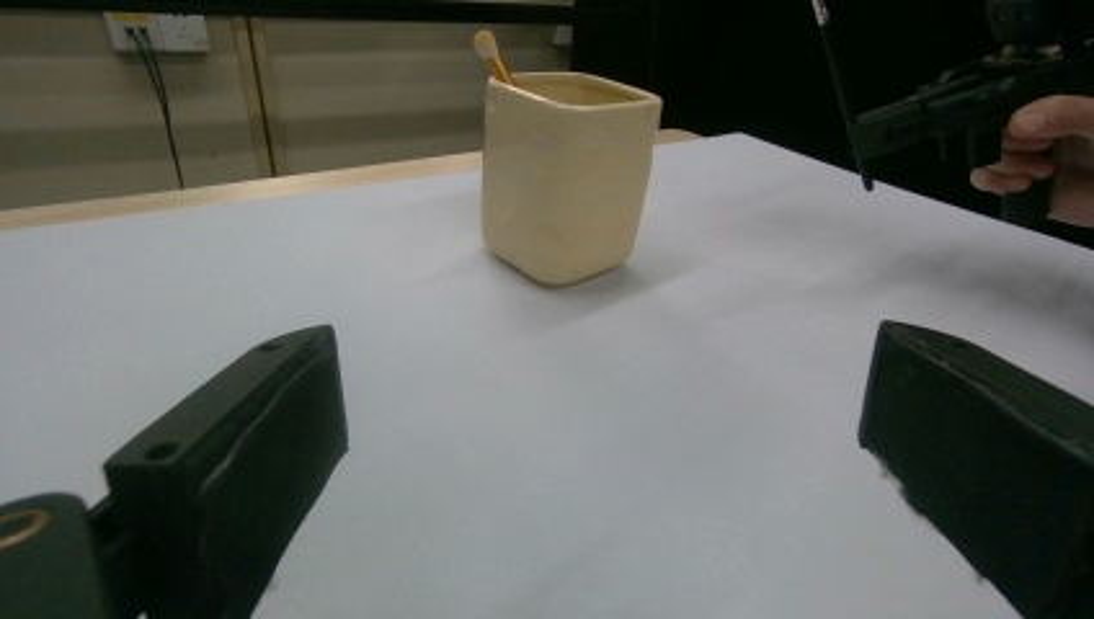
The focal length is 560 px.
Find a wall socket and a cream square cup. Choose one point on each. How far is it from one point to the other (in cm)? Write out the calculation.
Wall socket: at (176, 32), depth ≈ 114.4 cm
Cream square cup: at (571, 122), depth ≈ 28.4 cm
Gap in the image plane ≈ 91.2 cm
Depth gap = 114.4 - 28.4 = 86.0 cm
Distance = √(gap in the image plane² + depth gap²) = √(91.2² + 86.0²) = 125.4 cm
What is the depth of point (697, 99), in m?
1.443
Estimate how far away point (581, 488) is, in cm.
22.0
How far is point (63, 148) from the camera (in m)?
1.110
